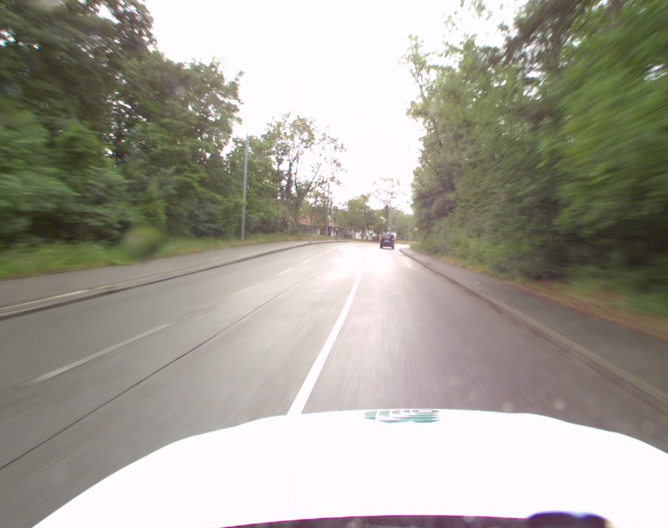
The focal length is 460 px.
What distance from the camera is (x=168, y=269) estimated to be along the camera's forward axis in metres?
17.5

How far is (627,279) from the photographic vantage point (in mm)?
8274

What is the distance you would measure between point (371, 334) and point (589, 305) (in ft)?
14.1

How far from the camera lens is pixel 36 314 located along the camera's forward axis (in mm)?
9440

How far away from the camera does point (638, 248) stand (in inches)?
324

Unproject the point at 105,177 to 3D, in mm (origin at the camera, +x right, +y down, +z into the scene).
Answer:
(-8811, -3407, 19428)

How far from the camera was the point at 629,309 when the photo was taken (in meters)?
7.03

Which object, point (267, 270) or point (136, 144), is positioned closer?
point (267, 270)

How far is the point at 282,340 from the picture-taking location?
6.90 m

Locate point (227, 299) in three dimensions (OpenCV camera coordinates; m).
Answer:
(-2.33, 0.76, 11.08)

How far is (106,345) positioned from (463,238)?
19169 millimetres

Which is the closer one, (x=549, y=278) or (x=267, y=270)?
(x=549, y=278)

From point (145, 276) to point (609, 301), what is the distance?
13035 mm

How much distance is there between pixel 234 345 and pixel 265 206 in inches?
1607

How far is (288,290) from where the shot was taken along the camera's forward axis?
41.3 ft

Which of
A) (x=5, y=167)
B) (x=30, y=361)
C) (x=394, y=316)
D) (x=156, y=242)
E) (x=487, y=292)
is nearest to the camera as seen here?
(x=30, y=361)

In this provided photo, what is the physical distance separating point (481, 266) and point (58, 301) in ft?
41.7

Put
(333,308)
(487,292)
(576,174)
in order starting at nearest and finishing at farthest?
(576,174) < (333,308) < (487,292)

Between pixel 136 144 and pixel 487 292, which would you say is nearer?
pixel 487 292

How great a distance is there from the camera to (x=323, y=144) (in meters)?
63.5

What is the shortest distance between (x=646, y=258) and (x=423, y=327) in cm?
511

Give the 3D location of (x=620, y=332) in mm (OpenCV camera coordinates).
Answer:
(4002, 953, 6019)

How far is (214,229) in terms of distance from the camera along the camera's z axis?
34.2 meters
